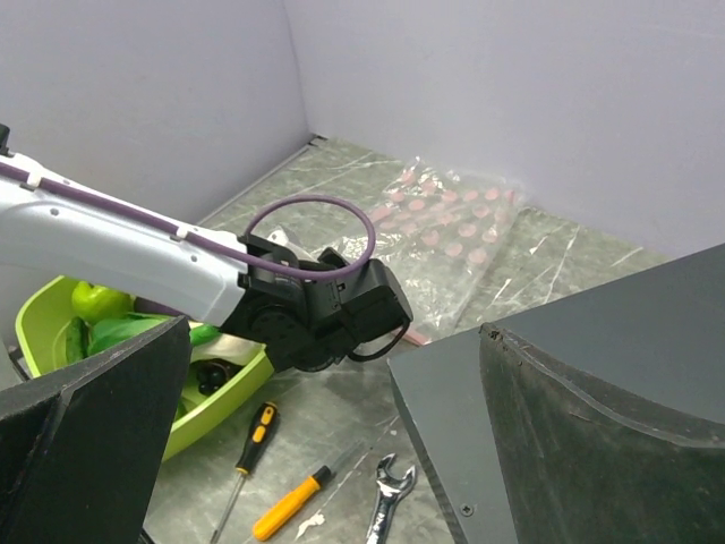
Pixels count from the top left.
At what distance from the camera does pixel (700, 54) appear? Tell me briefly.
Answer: The distance between the lens and pixel (700, 54) is 54.4 cm.
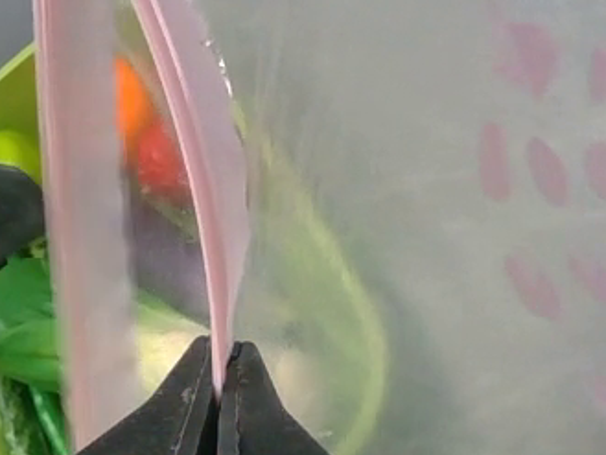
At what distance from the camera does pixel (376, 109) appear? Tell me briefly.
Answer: The distance between the lens and pixel (376, 109) is 47.2 cm.
